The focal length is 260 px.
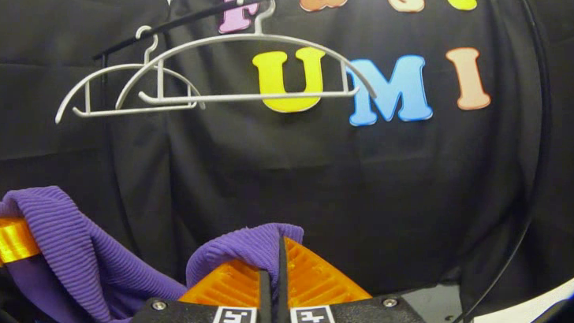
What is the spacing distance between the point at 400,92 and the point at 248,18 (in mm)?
776

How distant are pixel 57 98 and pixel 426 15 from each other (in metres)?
1.54

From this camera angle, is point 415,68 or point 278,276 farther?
point 415,68

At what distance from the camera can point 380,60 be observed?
90.1 centimetres

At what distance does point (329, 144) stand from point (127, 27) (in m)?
1.11

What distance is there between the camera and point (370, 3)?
2.827 feet

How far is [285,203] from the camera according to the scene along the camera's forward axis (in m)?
1.06

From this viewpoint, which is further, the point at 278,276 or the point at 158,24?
the point at 158,24

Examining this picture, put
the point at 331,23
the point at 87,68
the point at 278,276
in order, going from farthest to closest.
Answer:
1. the point at 331,23
2. the point at 87,68
3. the point at 278,276

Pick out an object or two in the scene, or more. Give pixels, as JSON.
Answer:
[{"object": "garment", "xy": [83, 250]}, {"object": "hangers", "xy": [240, 69]}]

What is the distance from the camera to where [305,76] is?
1.00 m

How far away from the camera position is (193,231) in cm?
121.1

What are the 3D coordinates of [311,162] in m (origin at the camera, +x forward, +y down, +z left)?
(1.011, 0.007, -0.096)

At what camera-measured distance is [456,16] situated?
0.74 m

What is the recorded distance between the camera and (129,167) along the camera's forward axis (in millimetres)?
940

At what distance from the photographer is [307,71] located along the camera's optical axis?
39.30 inches

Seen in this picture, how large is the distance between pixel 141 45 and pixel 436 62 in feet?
4.47

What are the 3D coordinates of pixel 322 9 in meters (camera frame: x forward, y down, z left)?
(0.926, -0.754, -0.168)
